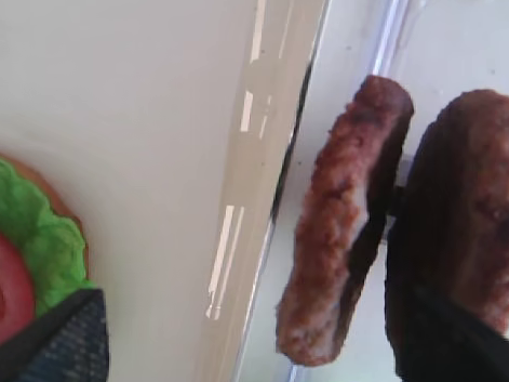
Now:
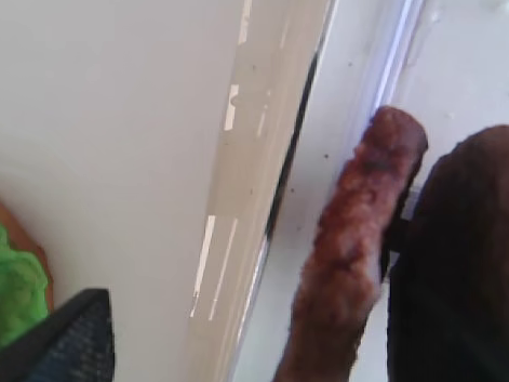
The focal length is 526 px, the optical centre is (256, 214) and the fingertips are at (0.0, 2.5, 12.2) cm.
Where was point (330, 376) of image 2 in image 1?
[326, 289]
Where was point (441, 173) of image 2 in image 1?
[428, 138]
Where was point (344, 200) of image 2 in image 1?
[336, 144]
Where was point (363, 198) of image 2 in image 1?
[352, 142]
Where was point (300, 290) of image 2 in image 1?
[301, 218]
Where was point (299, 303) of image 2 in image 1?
[301, 228]
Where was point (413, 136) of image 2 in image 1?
[397, 98]
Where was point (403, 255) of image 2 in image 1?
[399, 218]
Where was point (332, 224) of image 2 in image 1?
[326, 162]
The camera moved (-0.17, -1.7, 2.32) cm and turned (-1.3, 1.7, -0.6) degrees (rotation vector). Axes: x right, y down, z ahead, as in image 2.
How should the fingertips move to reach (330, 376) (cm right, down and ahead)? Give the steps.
Same point in image 1: (326, 289)
Lens distortion: small
With the camera's turn undone = (326, 289) rotated by (1.3, -1.7, 0.6) degrees = (309, 277)
Shift in y = 277 - 376 = -99 px
Pixels from centre = 277 - 214 = 63 px
Depth = (focal length * move down - pixels from centre * move ahead) / shift = (526 * (-1.7) - 63 * 2.32) / (-99) = (-894.2 - 146.16) / (-99) = -1040.36 / (-99) = 10.5 cm
Right of the camera = (x - centre x) * depth / focal length = (330 - 256) * 10.5 / 526 = 1.5 cm
Down from the camera = (y - centre y) * depth / focal length = (376 - 214) * 10.5 / 526 = 3.2 cm
From the fingertips = (right, down, depth) - fingertips = (1.5, 3.2, 10.5) - (0.0, 2.5, 12.2) = (1.5, 0.7, -1.7) cm
Between the fingers? yes
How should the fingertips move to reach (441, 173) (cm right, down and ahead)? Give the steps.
Same point in image 1: (428, 138)
Lens distortion: small
With the camera's turn undone = (428, 138) rotated by (1.3, -1.7, 0.6) degrees = (412, 128)
Shift in y = 128 - 173 = -45 px
Pixels from centre = 128 - 214 = -86 px
Depth = (focal length * move down - pixels from centre * move ahead) / shift = (526 * (-1.7) - (-86) * 2.32) / (-45) = (-894.2 - (-199.52)) / (-45) = -694.68 / (-45) = 15.4 cm
Right of the camera = (x - centre x) * depth / focal length = (441 - 256) * 15.4 / 526 = 5.4 cm
Down from the camera = (y - centre y) * depth / focal length = (173 - 214) * 15.4 / 526 = -1.2 cm
From the fingertips = (right, down, depth) - fingertips = (5.4, -1.2, 15.4) - (0.0, 2.5, 12.2) = (5.4, -3.7, 3.2) cm
Between the fingers? no
